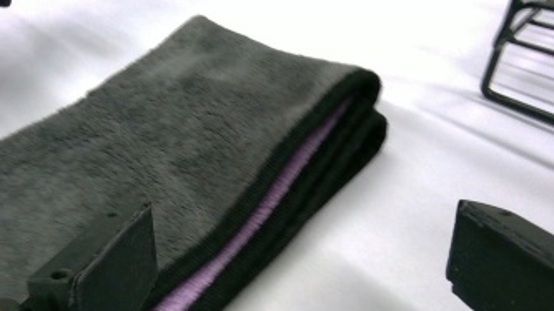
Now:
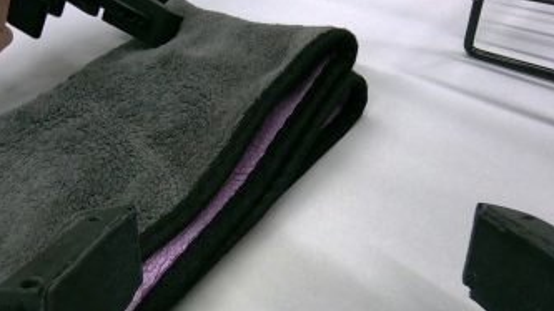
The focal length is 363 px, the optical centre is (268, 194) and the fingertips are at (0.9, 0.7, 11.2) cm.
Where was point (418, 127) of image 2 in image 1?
[434, 166]
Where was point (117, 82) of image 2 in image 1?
[138, 102]
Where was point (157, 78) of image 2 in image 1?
[179, 102]
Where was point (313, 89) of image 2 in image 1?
[338, 127]
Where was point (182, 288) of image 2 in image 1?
out of view
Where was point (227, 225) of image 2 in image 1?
[250, 258]
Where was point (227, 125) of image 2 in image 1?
[253, 159]
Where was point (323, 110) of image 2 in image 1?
[346, 149]
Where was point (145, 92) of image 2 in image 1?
[168, 115]
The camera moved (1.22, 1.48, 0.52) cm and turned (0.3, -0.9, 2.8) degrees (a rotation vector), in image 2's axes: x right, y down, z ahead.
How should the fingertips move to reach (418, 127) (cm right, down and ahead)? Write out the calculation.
Match in image 1: (434, 166)
Lens distortion: small
Without the rotation = (434, 166) rotated by (-0.3, 0.9, -2.8) degrees = (439, 159)
Parallax in y = 159 - 127 = 32 px
Pixels from centre = 159 - 194 = -35 px
Depth = (focal length * move down - pixels from centre * move ahead) / parallax = (363 * 1.48 - (-35) * 0.52) / 32 = (537.24 - (-18.2)) / 32 = 555.44 / 32 = 17.4 cm
Right of the camera = (x - centre x) * depth / focal length = (418 - 268) * 17.4 / 363 = 7.2 cm
Down from the camera = (y - centre y) * depth / focal length = (127 - 194) * 17.4 / 363 = -3.2 cm
From the fingertips = (right, down, depth) - fingertips = (7.2, -3.2, 17.4) - (0.9, 0.7, 11.2) = (6.3, -3.9, 6.2) cm
Between the fingers? no
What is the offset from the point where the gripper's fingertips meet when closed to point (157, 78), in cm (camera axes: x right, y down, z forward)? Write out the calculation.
Match in image 1: (179, 102)
Lens distortion: small
Without the rotation = (179, 102) rotated by (-0.3, 0.9, -2.8) degrees = (181, 109)
Parallax in y = 109 - 78 = 31 px
Pixels from centre = 109 - 194 = -85 px
Depth = (focal length * move down - pixels from centre * move ahead) / parallax = (363 * 1.48 - (-85) * 0.52) / 31 = (537.24 - (-44.2)) / 31 = 581.44 / 31 = 18.8 cm
Right of the camera = (x - centre x) * depth / focal length = (157 - 268) * 18.8 / 363 = -5.7 cm
Down from the camera = (y - centre y) * depth / focal length = (78 - 194) * 18.8 / 363 = -6.0 cm
From the fingertips = (right, down, depth) - fingertips = (-5.7, -6.0, 18.8) - (0.9, 0.7, 11.2) = (-6.6, -6.7, 7.6) cm
Between the fingers? no
